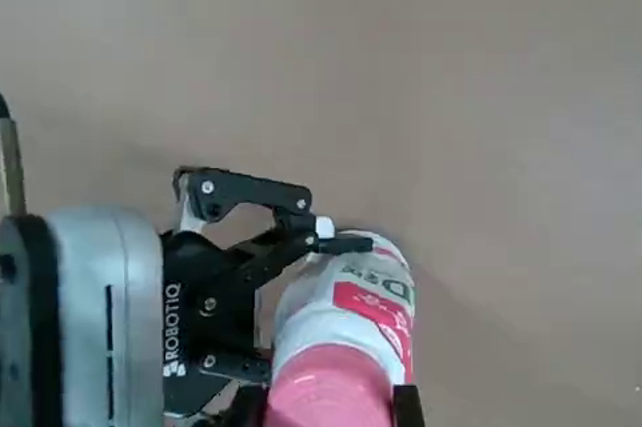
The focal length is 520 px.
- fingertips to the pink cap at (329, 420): 10 mm
